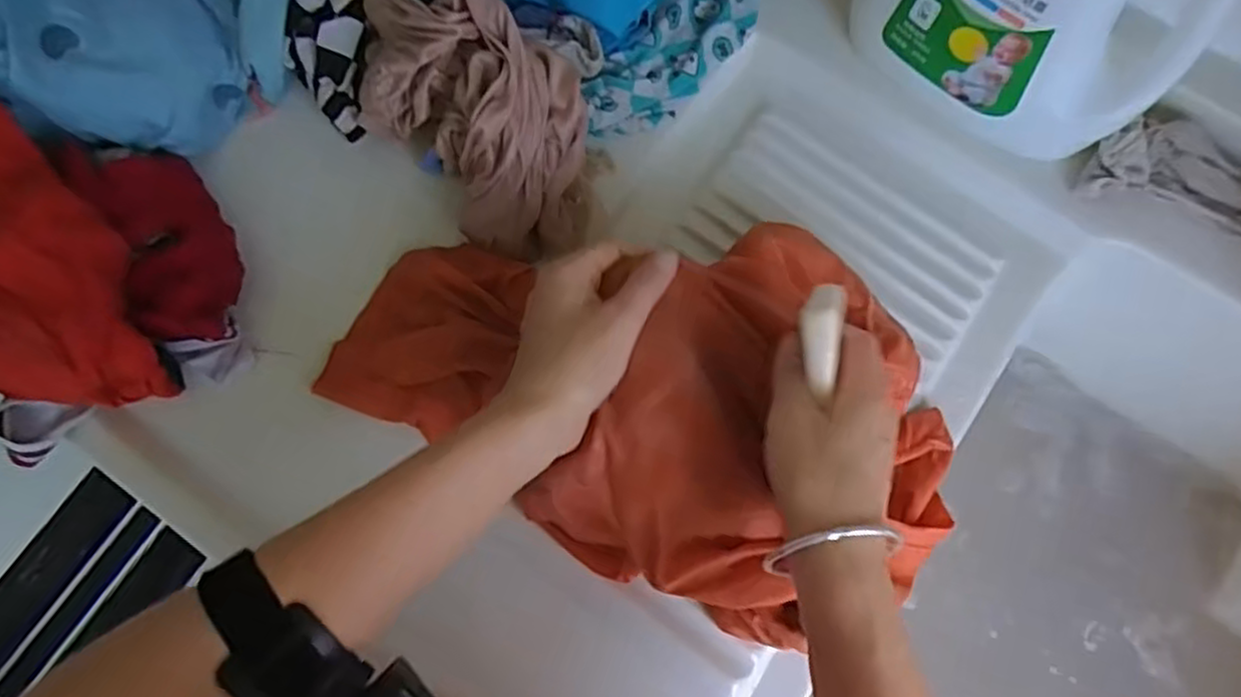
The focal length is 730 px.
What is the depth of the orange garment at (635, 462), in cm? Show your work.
Edge pixels: (396, 261), (910, 590)
Physical size: about 33.4 cm
Apparent size = sqrt((910 - 396)^2 + (590 - 261)^2) = 610 px
Depth = focal length * physical size / apparent size = 730 * 33.4 / 610 = 40.0 cm
